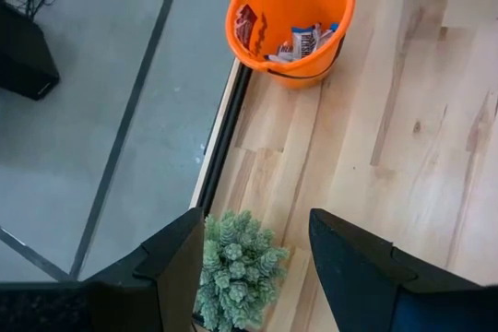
Measured at the fingertips, my distance to the plant at (237, 267) is 264 millimeters.
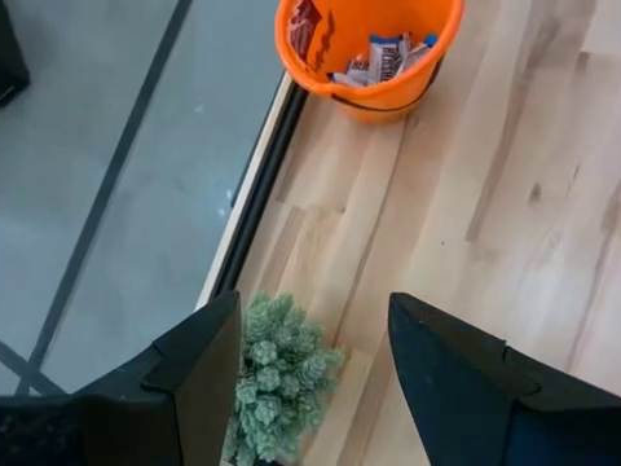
Measured at the fingertips, my distance to the small potted plant at (274, 376) is 258 millimeters.
